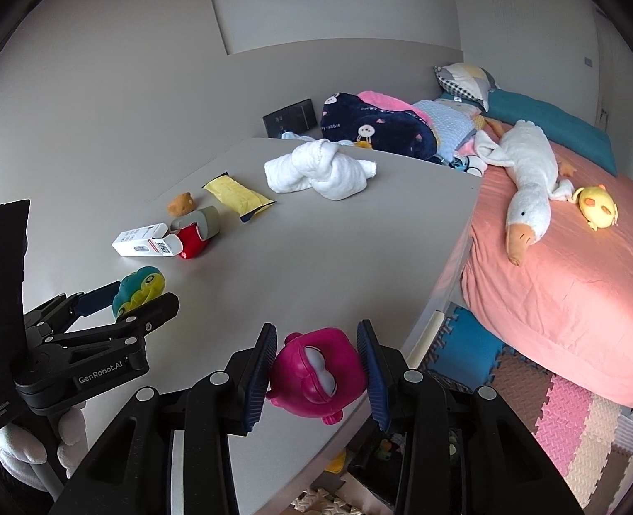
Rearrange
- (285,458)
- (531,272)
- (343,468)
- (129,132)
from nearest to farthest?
(285,458) → (129,132) → (531,272) → (343,468)

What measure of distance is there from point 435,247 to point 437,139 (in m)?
0.531

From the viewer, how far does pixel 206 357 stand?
17.7 centimetres

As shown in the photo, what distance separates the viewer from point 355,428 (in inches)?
5.95

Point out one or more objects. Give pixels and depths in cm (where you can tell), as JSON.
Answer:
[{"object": "coloured foam puzzle floor mat", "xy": [565, 410]}, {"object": "pink-sheeted bed", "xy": [565, 277]}, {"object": "magenta plastic animal toy", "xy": [316, 373], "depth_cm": 8.9}, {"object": "white plush goose", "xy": [527, 173]}]

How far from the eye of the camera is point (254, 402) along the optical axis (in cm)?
7.6

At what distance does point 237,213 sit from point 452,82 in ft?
5.464

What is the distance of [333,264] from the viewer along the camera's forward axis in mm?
221

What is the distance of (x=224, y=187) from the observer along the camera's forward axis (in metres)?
0.324

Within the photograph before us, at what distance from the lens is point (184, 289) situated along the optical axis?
23.4 cm

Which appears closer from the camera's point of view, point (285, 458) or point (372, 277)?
point (285, 458)

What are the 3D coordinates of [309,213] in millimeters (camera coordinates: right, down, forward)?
(-8, -48, 278)

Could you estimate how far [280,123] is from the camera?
580 millimetres

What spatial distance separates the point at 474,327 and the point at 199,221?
1021 mm

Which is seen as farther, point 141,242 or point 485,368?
point 485,368

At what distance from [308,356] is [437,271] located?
5.88 inches

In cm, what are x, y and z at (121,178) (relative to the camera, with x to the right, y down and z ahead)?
(-36.3, -15.2, 35.6)

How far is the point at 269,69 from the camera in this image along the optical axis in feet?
1.599
